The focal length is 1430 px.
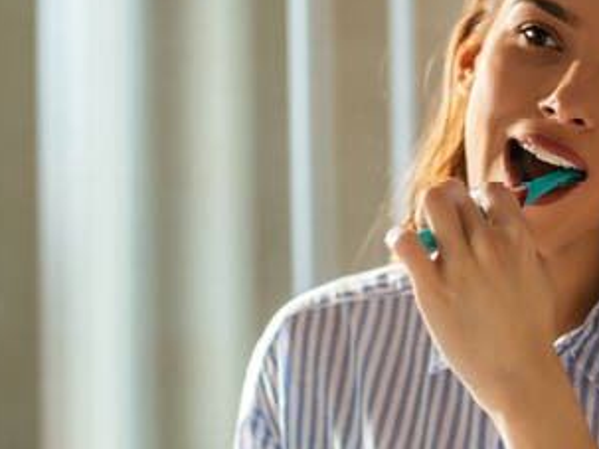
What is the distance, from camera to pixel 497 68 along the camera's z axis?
59cm

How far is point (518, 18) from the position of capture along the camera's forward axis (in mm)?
601

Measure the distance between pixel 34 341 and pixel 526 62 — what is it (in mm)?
508

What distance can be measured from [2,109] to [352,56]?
10.2 inches

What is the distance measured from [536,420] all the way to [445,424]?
0.08m

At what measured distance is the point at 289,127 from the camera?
37.0 inches

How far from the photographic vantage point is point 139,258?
0.98m

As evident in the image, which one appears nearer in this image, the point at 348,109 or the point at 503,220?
the point at 503,220

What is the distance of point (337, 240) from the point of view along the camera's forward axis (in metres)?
0.79

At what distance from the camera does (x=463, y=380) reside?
56 cm

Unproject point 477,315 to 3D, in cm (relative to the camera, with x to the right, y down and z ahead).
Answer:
(7, 3, 54)

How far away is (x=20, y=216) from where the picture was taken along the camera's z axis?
1.01 meters

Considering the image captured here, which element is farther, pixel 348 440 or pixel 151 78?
pixel 151 78

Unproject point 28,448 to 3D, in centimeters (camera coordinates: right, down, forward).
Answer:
(-15, 13, 86)

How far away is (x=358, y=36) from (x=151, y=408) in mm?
254

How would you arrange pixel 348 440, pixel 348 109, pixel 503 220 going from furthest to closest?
1. pixel 348 109
2. pixel 348 440
3. pixel 503 220

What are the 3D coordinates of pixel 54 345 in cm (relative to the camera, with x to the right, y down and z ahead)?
(-16, 8, 99)

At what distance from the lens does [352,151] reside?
840mm

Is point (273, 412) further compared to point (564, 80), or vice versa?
point (273, 412)

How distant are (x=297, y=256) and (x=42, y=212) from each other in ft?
0.77

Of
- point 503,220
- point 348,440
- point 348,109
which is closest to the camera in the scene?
point 503,220

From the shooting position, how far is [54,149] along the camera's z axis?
3.26 ft

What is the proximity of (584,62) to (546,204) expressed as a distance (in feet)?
0.19
